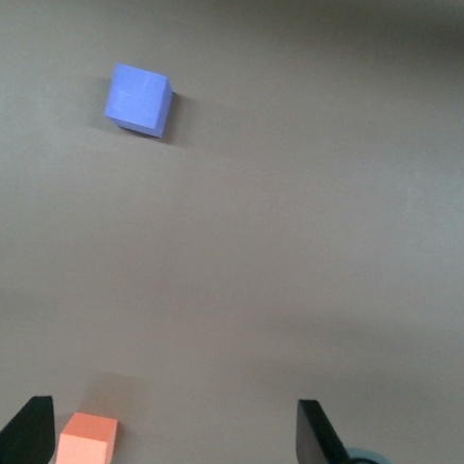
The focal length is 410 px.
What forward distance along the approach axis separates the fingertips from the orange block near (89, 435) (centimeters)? Around 34.6 centimeters forward.
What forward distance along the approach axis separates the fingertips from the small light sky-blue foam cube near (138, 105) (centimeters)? Around 32.7 centimeters forward.
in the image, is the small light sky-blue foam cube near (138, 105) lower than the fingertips No.
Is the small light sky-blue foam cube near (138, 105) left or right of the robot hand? From what I can see, left.
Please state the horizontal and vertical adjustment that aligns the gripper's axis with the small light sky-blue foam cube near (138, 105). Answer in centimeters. It's 6.3 centimeters to the left and 19.5 centimeters up.
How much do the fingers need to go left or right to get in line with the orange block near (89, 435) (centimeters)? Maybe 13.8 centimeters to the left.
